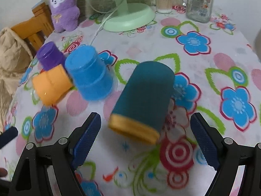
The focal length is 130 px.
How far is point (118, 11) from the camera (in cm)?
34.7
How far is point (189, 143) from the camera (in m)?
0.158
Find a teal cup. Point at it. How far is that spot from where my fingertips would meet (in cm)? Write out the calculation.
Where the fingertips would meet: pixel (146, 115), depth ≈ 12.9 cm
Teal cup: pixel (144, 99), depth ≈ 14.7 cm
Ahead = object depth − fingertip depth = 14.7 − 12.9 = 1.8 cm
Right of the fingertips ≈ -0.2 cm
Down from the fingertips ≈ -1.3 cm
Total distance = √(ahead² + right² + down²) = √(1.8² + (-0.2)² + (-1.3)²) = 2.2 cm
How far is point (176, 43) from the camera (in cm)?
28.2
